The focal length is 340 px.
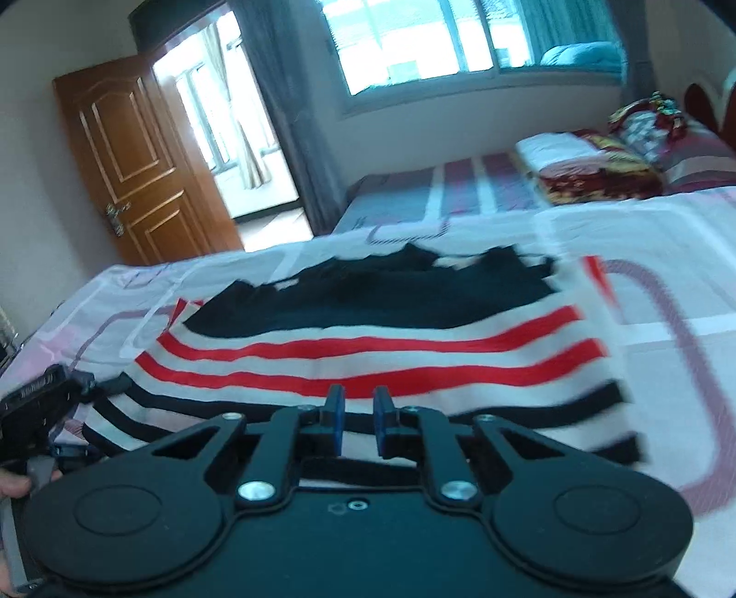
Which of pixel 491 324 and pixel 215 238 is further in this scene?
pixel 215 238

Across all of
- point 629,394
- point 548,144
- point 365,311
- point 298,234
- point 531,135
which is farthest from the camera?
point 298,234

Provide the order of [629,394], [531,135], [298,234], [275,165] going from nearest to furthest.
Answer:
[629,394] → [531,135] → [298,234] → [275,165]

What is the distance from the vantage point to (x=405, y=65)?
1.497 m

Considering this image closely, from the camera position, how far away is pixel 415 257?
363mm

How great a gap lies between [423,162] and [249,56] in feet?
3.704

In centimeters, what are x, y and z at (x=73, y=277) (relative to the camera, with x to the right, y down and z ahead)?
(-159.3, -20.1, 135.5)

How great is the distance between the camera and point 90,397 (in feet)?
0.930

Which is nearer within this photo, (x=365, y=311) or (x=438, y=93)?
(x=365, y=311)

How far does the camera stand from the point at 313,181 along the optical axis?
1.759m

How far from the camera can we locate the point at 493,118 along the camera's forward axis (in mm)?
1495

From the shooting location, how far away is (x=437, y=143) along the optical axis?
1.646 meters

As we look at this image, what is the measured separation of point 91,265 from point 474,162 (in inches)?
85.33

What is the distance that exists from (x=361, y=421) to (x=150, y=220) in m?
2.139

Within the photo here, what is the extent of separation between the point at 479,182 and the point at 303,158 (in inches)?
36.90

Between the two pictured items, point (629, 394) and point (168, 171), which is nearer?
point (629, 394)

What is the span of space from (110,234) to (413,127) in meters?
1.839

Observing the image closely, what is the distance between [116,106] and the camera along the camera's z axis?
1.370m

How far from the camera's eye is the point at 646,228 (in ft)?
0.978

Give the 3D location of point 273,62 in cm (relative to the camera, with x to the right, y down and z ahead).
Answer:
(-47.6, -130.0, 137.2)

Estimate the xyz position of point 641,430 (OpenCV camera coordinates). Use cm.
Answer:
(16.5, 7.0, 14.6)

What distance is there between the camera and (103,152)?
137.3cm

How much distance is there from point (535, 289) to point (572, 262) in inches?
2.15
